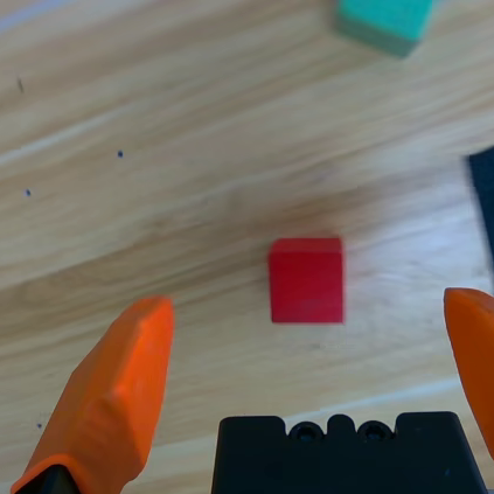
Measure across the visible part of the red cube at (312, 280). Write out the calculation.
Physical size ~ 3.8 cm
Edges: (269, 280), (345, 280)
Size in the image = 345 - 269 = 76 px
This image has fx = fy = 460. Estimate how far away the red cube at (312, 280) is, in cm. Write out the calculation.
Distance from the camera = focal length * physical size / size in the image = 460 * 3.8 / 76 = 23.0 cm
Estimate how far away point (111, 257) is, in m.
0.29
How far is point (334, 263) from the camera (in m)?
0.23
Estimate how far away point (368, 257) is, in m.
0.28
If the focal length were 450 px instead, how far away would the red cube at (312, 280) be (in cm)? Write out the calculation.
Distance from the camera = focal length * physical size / size in the image = 450 * 3.8 / 76 = 22.5 cm
